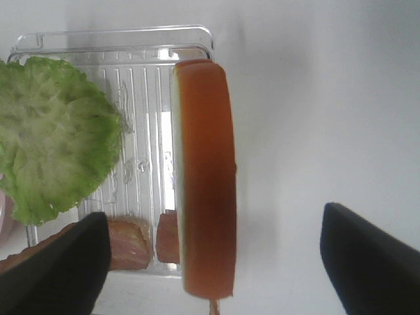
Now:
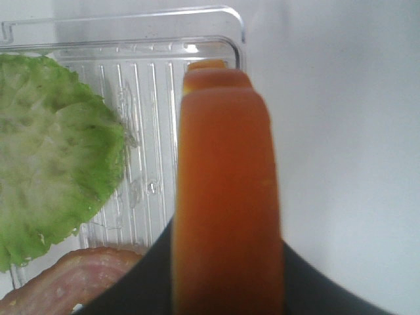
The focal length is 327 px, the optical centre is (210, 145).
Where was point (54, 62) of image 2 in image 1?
[70, 64]
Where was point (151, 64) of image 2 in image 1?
[144, 68]
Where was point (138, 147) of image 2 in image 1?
[131, 133]
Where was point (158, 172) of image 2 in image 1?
[147, 153]
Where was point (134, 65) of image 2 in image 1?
[130, 69]
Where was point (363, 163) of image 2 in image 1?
[301, 139]
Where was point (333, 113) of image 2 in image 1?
[278, 103]
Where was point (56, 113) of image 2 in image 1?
[68, 104]
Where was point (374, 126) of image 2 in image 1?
[306, 112]
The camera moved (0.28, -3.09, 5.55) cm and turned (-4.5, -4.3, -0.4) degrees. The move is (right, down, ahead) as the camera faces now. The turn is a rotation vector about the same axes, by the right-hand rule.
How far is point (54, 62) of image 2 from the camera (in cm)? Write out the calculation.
Same point in image 1: (70, 64)
Lens distortion: small
Without the rotation = (70, 64) rotated by (4.5, 4.3, 0.4) degrees = (96, 38)
Disparity in x = 96 - 54 = 42 px
Pixels from centre = 96 - 210 = -114 px
Depth = (focal length * move right - pixels from centre * move ahead) / disparity = (327 * 0.28 - (-114) * 5.55) / 42 = (91.56 - (-632.7)) / 42 = 724.26 / 42 = 17.2 cm
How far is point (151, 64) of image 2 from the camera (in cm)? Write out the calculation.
Same point in image 1: (144, 68)
Lens distortion: small
Without the rotation = (144, 68) rotated by (4.5, 4.3, 0.4) degrees = (169, 41)
Disparity in y = 41 - 64 = -23 px
Pixels from centre = 41 - 145 = -104 px
Depth = (focal length * move down - pixels from centre * move ahead) / disparity = (327 * (-3.09) - (-104) * 5.55) / (-23) = (-1010.43 - (-577.2)) / (-23) = -433.23 / (-23) = 18.8 cm
